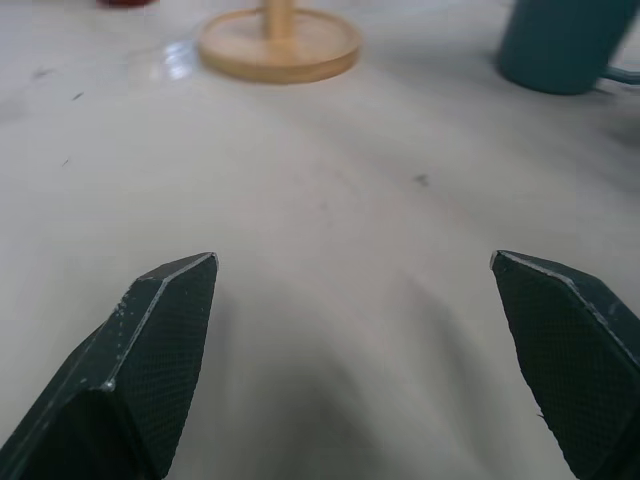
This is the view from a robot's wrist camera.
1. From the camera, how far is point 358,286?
14.8 cm
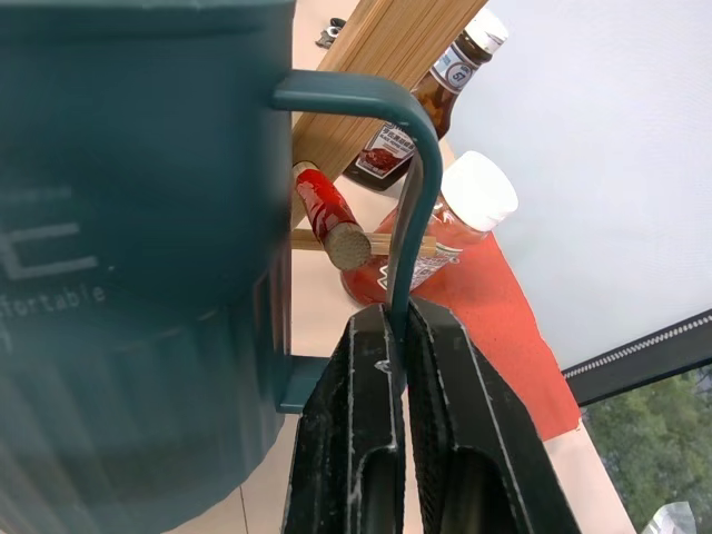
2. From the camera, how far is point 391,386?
6.5 cm
